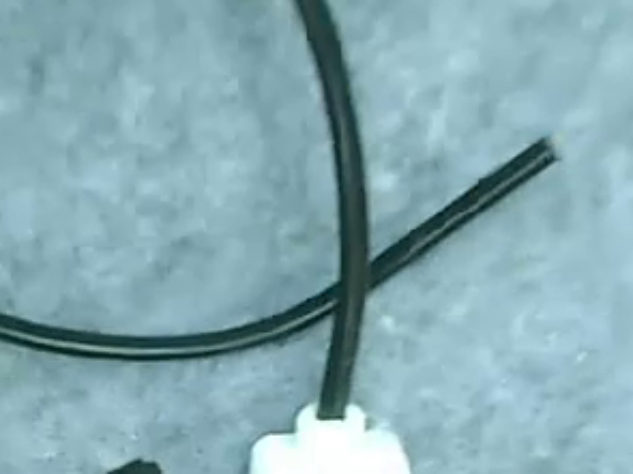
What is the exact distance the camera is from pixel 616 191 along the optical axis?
16.2cm

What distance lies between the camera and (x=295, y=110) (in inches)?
5.98

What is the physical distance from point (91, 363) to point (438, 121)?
7.1 cm

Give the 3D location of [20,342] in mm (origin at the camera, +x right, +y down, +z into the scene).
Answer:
(-50, 18, 159)

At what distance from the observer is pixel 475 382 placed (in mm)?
173

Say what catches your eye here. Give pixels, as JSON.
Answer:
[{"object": "black cable", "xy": [333, 123]}]

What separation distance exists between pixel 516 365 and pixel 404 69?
0.06 meters

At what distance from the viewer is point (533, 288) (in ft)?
0.55

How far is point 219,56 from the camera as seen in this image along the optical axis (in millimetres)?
147

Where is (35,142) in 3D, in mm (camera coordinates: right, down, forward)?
(-44, -15, 150)

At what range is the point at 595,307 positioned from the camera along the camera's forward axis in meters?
0.17

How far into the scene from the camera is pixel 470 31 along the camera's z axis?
5.90 inches

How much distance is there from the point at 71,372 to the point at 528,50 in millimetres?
92

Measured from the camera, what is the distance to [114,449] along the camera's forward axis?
0.17 m

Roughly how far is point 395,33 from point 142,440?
8.3cm
